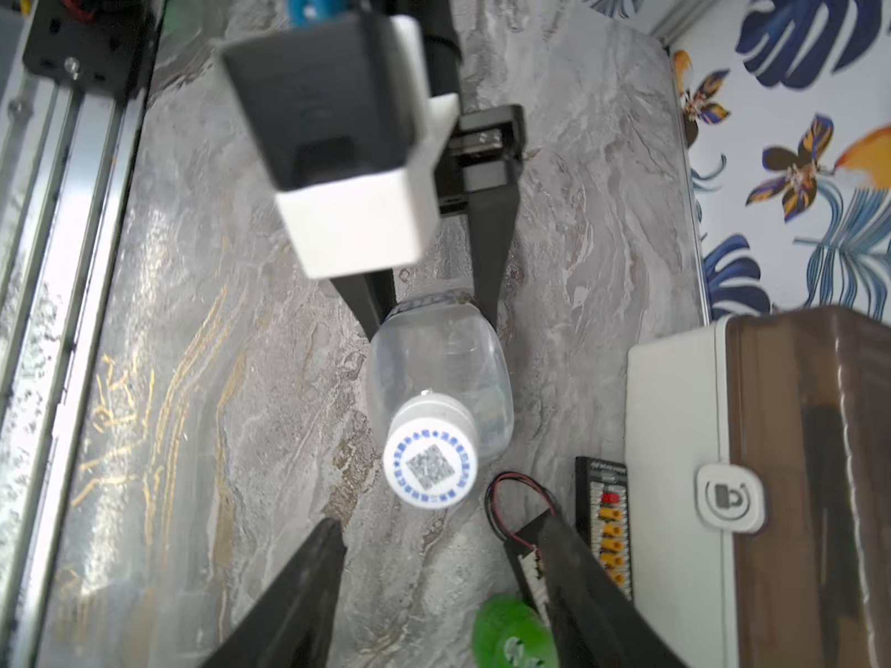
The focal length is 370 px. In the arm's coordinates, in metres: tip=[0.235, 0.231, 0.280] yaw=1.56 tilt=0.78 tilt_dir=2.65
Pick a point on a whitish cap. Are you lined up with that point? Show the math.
Whitish cap: at (429, 463)
Going straight down, the gripper lands at: (322, 447)
Offset right in the picture ≈ 0.001 m
Offset up in the picture ≈ 0.016 m (as if seen from straight overhead; perspective puts the point's pixel below the landing spot)
Picture right, in the arm's axes = (cos(yaw), sin(yaw)) = (cos(1.56), sin(1.56)) = (0.011, 1.000)
Picture up, in the arm's axes = (-sin(yaw), cos(yaw)) = (-1.000, 0.011)
Move = offset right · picture right + offset up · picture up = 0.001 · (0.011, 1.000) + 0.016 · (-1.000, 0.011) = (-0.016, 0.001) m
Goal = tip + move = (0.235, 0.231) + (-0.016, 0.001) = (0.219, 0.232) m
Length of the move = √((-0.016)² + 0.001²) = 0.016 m
Lined up (within 0.02 m)? 0.016 < 0.02, so yes
